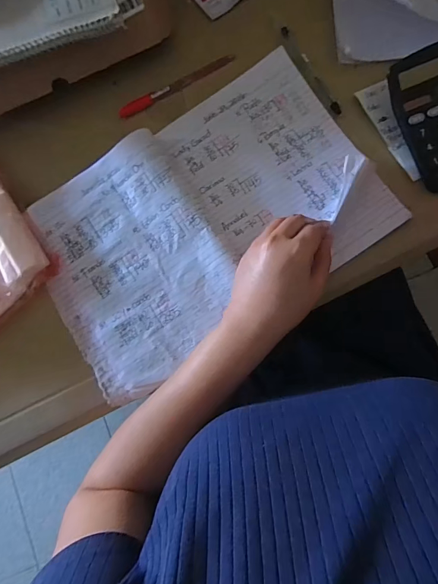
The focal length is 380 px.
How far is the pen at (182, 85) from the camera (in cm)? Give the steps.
Opposite edges: (119, 115), (235, 58)
Physical size parallel to the image plane ~ 15.4 cm
Apparent size = sqrt((235 - 119)**2 + (115 - 58)**2) = 129 px
Distance = focal length * physical size / apparent size = 380 * 15.4 / 129 = 45.4 cm
